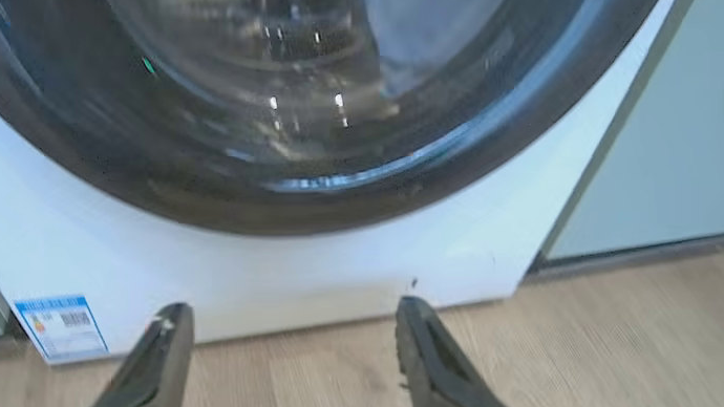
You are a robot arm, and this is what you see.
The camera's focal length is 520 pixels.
Looking through the camera, the spot at (x=81, y=231) is about 43.3 centimeters away.
The camera is separated from the spot at (x=715, y=306) by 80.3 centimeters.
The estimated depth of the spot at (x=525, y=71) from the camera is 42.5 centimeters.
